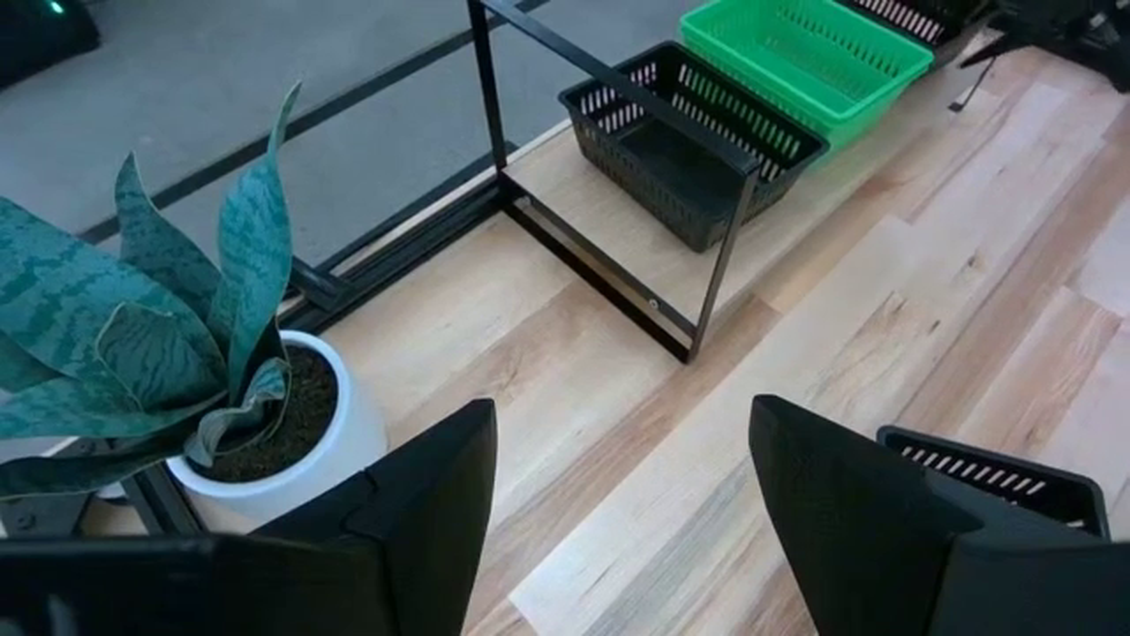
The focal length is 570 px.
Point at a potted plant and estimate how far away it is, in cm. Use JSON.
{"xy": [150, 361], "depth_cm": 21.7}
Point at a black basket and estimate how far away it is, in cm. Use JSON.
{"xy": [1056, 493], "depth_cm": 30.9}
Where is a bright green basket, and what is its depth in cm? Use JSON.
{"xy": [821, 60], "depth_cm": 48.9}
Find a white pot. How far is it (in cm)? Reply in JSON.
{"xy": [350, 447], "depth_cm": 31.7}
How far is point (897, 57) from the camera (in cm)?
43.0
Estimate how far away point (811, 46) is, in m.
0.49
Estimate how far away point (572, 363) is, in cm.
40.4
